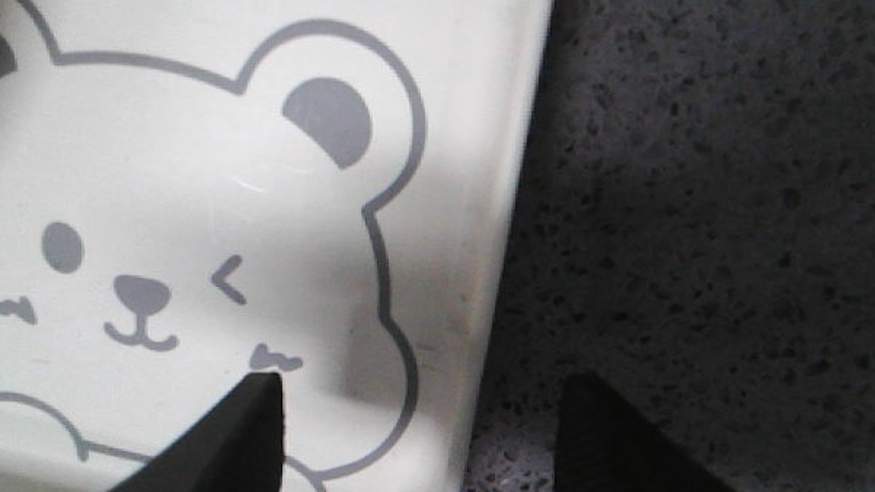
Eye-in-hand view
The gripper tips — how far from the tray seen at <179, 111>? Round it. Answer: Close to 7 centimeters.
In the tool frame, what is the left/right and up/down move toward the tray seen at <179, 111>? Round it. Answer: You'd move 4 centimeters to the left and 5 centimeters up.
